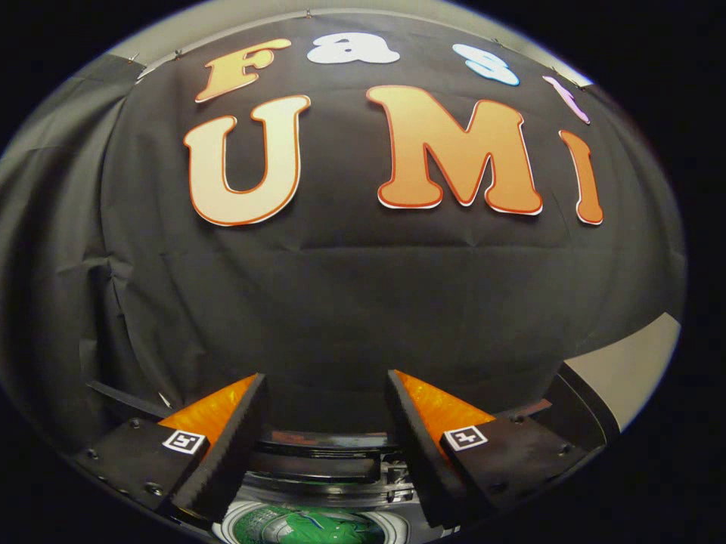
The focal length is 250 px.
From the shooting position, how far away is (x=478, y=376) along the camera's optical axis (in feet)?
1.672

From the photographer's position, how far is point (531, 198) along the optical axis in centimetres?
43.2

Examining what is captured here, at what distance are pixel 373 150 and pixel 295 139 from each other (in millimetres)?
158

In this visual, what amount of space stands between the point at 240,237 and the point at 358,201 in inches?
10.02

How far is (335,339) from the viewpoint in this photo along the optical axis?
0.499 metres

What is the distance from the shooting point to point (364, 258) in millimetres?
465

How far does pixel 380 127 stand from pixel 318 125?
0.403 feet

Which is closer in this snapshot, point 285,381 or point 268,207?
point 268,207

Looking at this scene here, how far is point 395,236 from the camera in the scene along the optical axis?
455 millimetres

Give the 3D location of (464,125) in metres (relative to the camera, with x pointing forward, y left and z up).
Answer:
(0.409, -0.232, 0.360)

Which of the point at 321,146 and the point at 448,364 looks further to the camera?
the point at 448,364

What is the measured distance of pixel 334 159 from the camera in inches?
16.93

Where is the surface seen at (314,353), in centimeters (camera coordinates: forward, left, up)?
(50.9, 10.2, -20.6)

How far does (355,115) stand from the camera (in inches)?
16.21

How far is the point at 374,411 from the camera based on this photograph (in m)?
0.537

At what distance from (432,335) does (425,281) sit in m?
0.135

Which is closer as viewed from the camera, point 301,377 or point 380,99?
point 380,99
